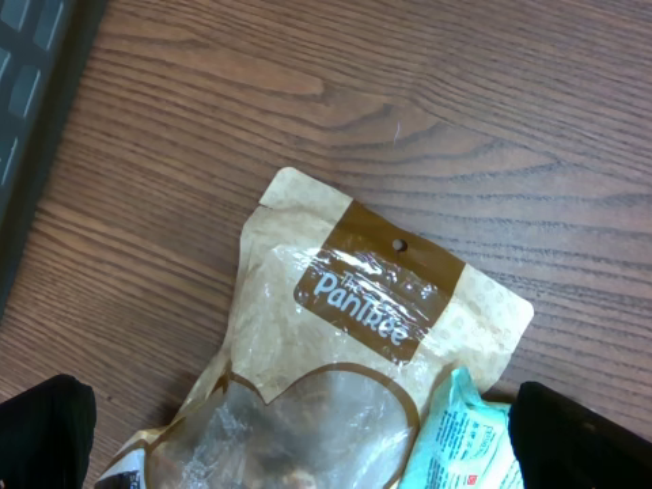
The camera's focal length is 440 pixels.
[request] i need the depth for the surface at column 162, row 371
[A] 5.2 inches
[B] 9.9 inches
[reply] B
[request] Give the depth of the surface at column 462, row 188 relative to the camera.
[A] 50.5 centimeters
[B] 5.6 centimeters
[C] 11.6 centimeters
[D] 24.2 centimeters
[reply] D
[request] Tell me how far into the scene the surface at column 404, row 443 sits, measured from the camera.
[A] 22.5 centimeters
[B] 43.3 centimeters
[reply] A
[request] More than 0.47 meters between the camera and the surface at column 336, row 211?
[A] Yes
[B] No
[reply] B
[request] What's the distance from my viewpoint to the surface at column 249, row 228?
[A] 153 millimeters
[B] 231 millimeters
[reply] B
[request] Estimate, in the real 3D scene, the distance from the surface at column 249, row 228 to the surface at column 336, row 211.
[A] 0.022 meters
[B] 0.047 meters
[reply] B
